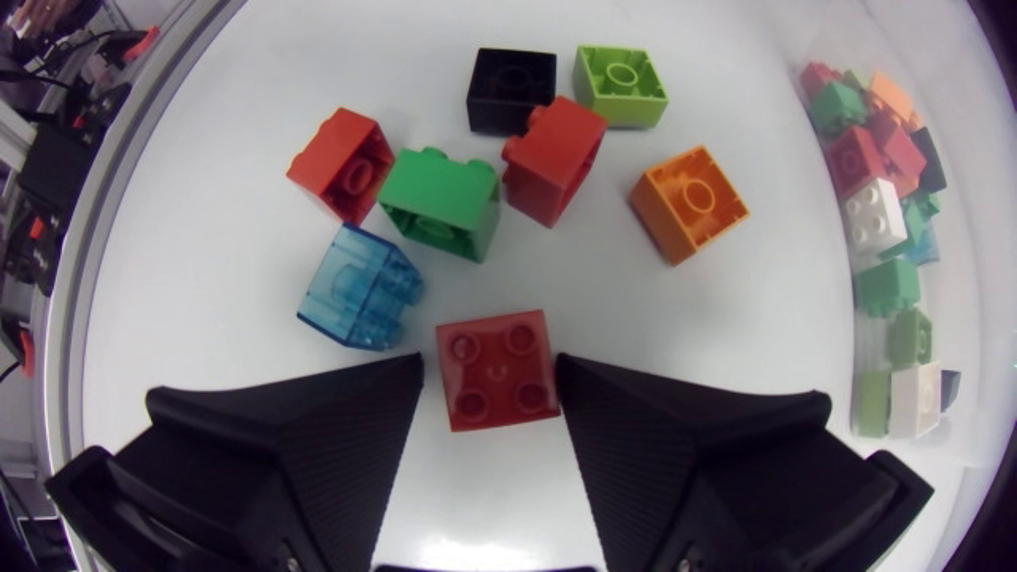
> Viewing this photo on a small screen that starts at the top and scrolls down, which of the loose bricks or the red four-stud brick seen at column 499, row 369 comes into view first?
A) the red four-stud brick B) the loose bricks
B
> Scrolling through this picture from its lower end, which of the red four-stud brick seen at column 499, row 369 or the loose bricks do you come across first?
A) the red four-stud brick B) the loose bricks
A
